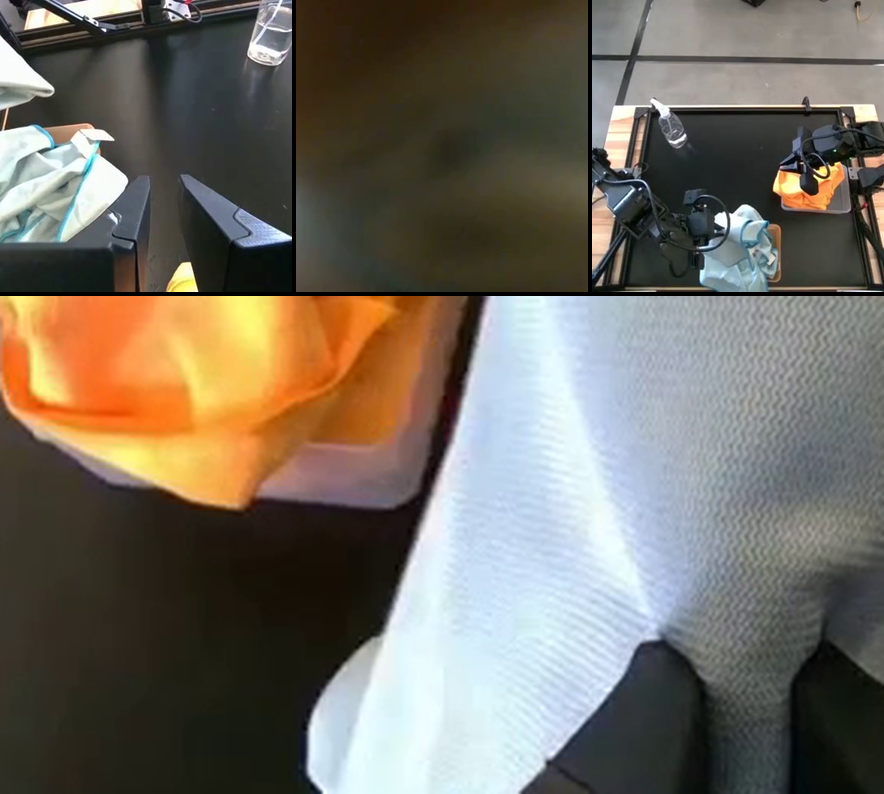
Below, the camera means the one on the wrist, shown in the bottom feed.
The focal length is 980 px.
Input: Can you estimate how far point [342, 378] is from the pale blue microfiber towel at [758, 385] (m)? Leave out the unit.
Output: 0.358
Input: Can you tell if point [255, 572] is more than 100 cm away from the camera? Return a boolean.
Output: False
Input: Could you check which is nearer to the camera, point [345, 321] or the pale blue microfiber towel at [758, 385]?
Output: pale blue microfiber towel at [758, 385]
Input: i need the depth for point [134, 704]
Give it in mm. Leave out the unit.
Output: 480
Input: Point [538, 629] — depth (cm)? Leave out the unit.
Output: 11.0
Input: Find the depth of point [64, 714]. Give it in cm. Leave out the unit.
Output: 48.4
